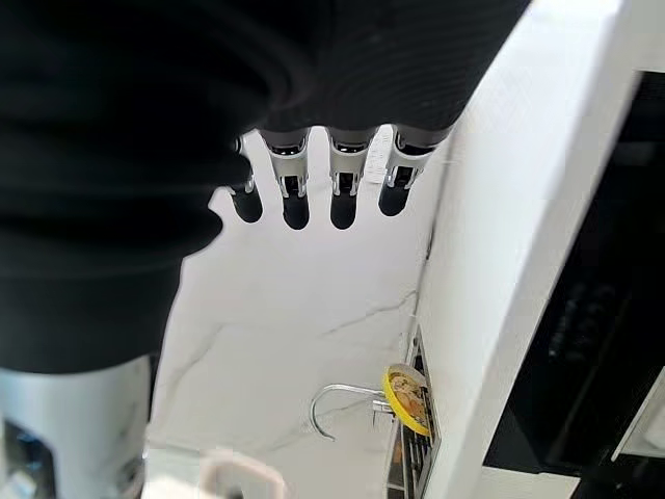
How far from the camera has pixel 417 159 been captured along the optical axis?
0.418 feet

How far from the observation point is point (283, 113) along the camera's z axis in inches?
3.04

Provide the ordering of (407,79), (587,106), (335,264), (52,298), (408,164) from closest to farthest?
(52,298), (407,79), (408,164), (587,106), (335,264)

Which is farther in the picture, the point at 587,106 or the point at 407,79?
the point at 587,106

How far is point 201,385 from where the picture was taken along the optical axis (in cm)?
78.8

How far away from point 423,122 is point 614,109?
222 millimetres

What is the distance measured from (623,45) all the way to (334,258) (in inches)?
20.46

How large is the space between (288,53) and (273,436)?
882mm

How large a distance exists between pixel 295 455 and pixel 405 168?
0.854 metres

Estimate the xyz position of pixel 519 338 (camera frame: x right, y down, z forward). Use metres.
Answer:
(0.172, 0.061, 0.278)

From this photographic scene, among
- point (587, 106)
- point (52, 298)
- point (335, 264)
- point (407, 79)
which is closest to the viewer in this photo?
point (52, 298)

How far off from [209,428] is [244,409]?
11.5 centimetres

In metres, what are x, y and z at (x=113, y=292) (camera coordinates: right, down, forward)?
(-0.030, 0.004, 0.049)

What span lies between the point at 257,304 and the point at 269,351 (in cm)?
11.8

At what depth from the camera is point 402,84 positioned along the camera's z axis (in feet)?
0.236

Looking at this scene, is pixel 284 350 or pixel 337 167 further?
pixel 284 350

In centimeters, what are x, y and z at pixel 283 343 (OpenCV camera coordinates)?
(-7.4, 17.5, 73.9)

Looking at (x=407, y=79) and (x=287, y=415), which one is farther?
(x=287, y=415)

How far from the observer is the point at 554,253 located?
0.252m

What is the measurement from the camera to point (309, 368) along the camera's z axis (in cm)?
74.8

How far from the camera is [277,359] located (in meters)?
0.750

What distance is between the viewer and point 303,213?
18.0 cm

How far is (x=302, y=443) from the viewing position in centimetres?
80.3
